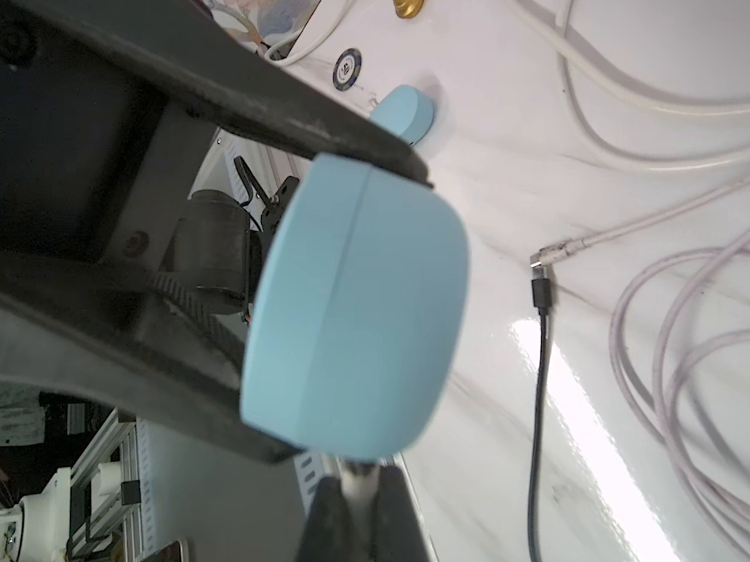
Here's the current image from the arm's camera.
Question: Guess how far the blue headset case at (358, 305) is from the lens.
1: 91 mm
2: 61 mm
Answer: 2

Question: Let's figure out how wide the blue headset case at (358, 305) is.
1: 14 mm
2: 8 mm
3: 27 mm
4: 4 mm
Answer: 3

